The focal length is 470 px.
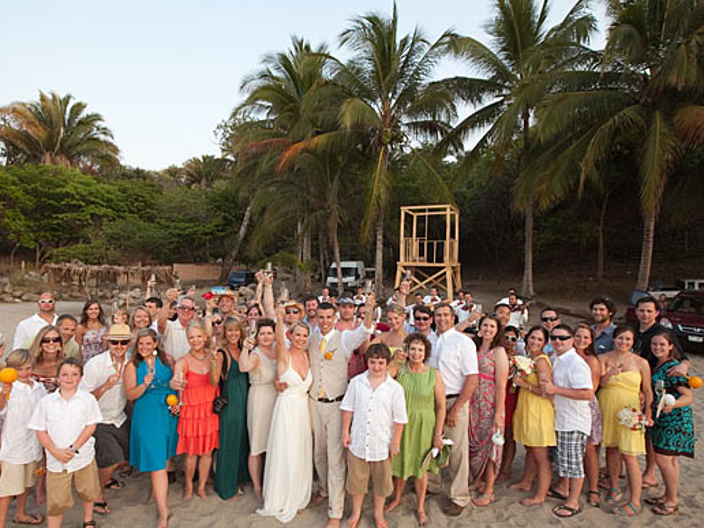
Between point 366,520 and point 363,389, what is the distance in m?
1.23

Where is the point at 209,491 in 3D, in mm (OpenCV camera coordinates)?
(-1366, 2180, 4345)

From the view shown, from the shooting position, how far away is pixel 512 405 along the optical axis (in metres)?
4.59

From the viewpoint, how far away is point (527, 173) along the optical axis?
15.4m

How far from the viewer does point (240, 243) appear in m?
26.0

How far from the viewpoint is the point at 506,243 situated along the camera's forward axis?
31.8 metres

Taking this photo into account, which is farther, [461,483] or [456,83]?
[456,83]

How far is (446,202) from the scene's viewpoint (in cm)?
1708

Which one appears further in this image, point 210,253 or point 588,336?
point 210,253

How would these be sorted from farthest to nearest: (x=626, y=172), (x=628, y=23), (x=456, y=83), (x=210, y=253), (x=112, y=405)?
(x=210, y=253) → (x=626, y=172) → (x=456, y=83) → (x=628, y=23) → (x=112, y=405)

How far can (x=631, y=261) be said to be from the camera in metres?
27.4

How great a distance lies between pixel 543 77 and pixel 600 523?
41.8ft

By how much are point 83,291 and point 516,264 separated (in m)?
25.5

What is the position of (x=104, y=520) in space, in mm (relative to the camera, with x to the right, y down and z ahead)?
(-2089, 2161, 3764)

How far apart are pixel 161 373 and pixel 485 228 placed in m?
29.9

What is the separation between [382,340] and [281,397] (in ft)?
3.43

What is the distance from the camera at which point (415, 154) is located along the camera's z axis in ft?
56.9

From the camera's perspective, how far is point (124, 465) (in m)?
4.70

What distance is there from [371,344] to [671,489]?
2.94 m

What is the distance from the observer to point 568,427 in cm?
409

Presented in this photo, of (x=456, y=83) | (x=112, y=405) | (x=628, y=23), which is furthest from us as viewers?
(x=456, y=83)

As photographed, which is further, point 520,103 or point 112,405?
point 520,103

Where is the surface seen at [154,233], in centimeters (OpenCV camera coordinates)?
(-1144, -173, 2685)
